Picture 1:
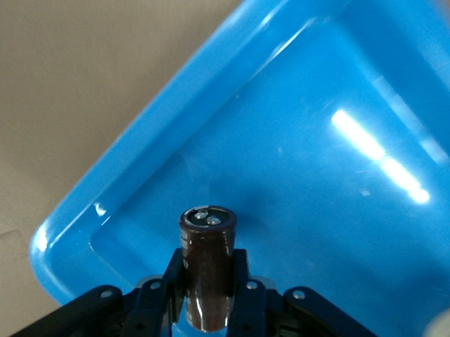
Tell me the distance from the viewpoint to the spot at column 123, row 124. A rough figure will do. 17 centimetres
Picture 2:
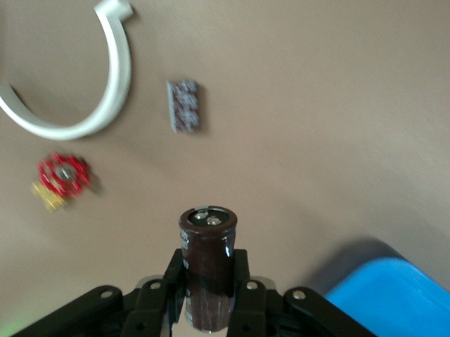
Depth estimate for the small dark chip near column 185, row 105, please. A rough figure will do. 26 centimetres
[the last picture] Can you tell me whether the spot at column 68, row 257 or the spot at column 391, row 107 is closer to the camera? the spot at column 391, row 107
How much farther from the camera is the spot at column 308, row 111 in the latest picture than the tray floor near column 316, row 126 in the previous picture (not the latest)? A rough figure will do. 12 centimetres
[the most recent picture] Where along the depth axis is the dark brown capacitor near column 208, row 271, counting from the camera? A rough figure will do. 13 centimetres
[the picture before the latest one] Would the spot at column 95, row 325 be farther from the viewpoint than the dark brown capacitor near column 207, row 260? nope
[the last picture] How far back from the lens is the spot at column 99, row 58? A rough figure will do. 28 centimetres
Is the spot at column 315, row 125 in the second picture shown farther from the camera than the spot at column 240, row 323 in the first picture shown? yep
